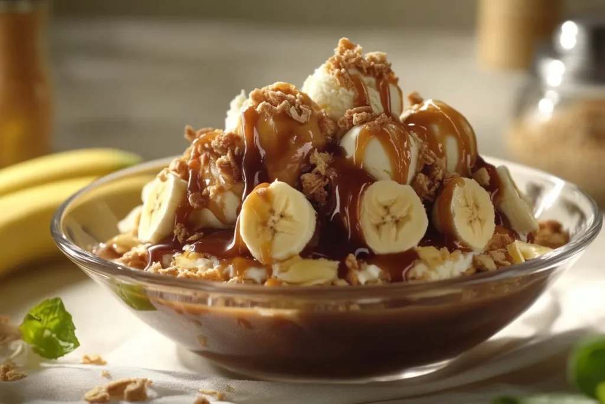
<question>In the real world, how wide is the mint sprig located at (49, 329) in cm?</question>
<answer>2.4</answer>
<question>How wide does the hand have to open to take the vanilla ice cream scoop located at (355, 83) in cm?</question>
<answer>4.0</answer>
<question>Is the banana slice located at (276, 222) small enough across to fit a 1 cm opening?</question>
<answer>No</answer>
